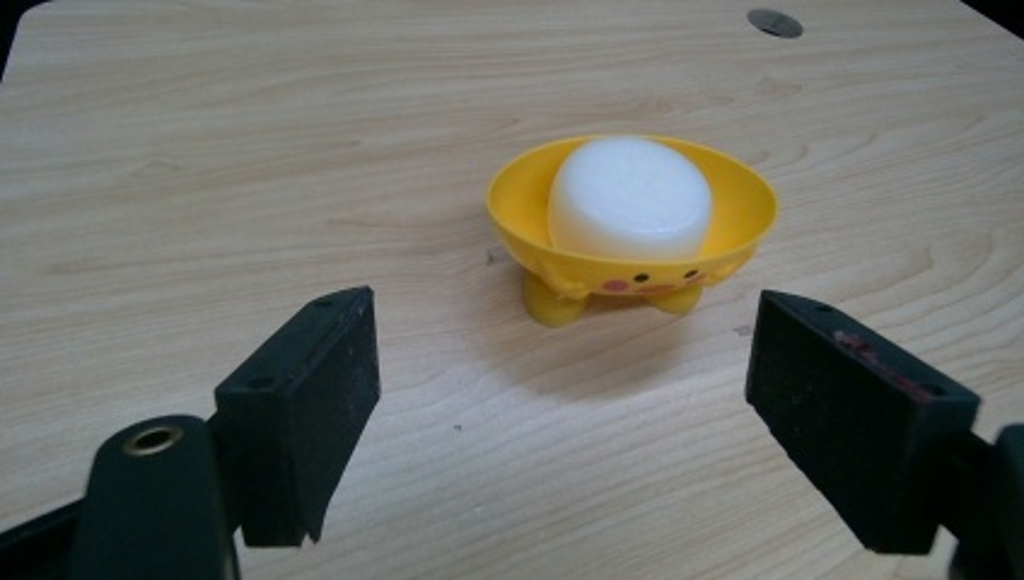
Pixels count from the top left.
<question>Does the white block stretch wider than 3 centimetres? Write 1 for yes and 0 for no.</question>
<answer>1</answer>
